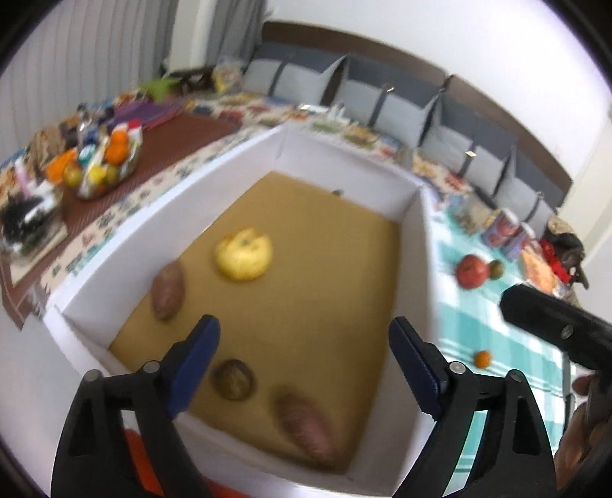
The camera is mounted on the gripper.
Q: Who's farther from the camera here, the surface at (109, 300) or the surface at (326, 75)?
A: The surface at (326, 75)
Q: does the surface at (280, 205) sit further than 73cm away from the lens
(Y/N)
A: N
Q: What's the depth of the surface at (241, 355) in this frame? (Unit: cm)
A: Approximately 23cm
